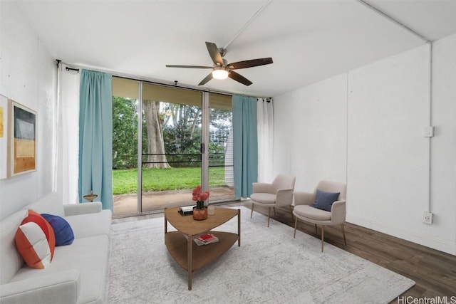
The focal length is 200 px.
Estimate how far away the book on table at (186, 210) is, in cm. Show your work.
Edge pixels: (178, 210), (194, 208)
Actual span ≈ 19.3 cm
Span in pixels = √((194 - 178)² + (210 - 208)²) = 16 px
Distance from the camera = focal length · actual span / span in pixels = 200 · 19.3 / 16 = 241.2 cm
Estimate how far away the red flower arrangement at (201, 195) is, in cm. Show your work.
Edge pixels: (200, 185), (200, 208)
Actual span ≈ 28.0 cm
Span in pixels = 208 - 185 = 23 px
Distance from the camera = focal length · actual span / span in pixels = 200 · 28.0 / 23 = 243.5 cm
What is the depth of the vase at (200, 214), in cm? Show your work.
Edge pixels: (192, 214), (207, 214)
Actual span ≈ 17.1 cm
Span in pixels = 207 - 192 = 15 px
Distance from the camera = focal length · actual span / span in pixels = 200 · 17.1 / 15 = 228.0 cm
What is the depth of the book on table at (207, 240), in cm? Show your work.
Edge pixels: (195, 242), (217, 237)
Actual span ≈ 27.0 cm
Span in pixels = √((217 - 195)² + (242 - 237)²) = 23 px
Distance from the camera = focal length · actual span / span in pixels = 200 · 27.0 / 23 = 234.8 cm
